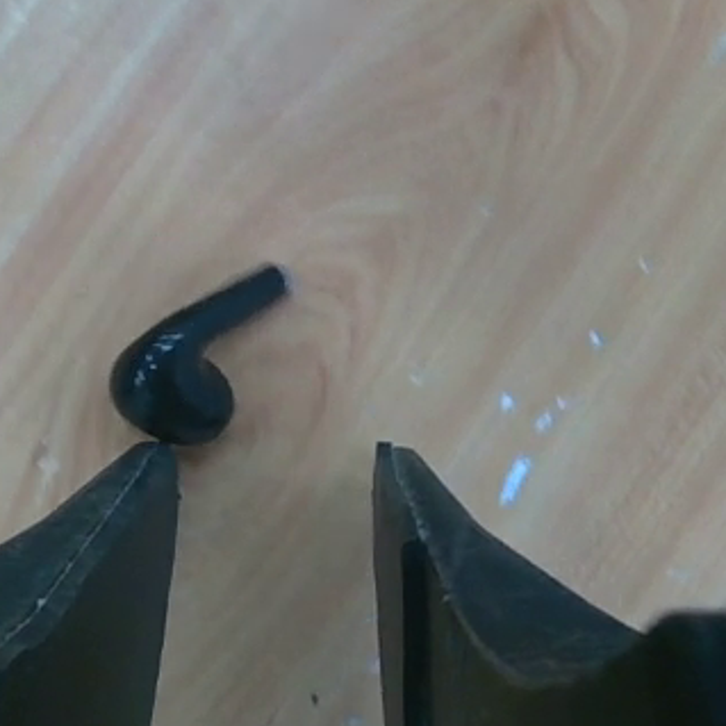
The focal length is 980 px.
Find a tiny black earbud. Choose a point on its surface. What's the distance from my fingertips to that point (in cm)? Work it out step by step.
Where the fingertips would meet: pixel (262, 477), depth ≈ 14.9 cm
Tiny black earbud: pixel (174, 399), depth ≈ 14.7 cm
Ahead = object depth - fingertip depth = 14.7 - 14.9 = -0.2 cm
Right of the fingertips ≈ -1.3 cm
Down from the fingertips ≈ -1.2 cm
Total distance = √(ahead² + right² + down²) = √((-0.2)² + (-1.3)² + (-1.2)²) = 1.8 cm
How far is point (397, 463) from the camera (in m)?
0.13
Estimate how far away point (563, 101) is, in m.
0.16
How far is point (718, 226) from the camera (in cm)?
16.3
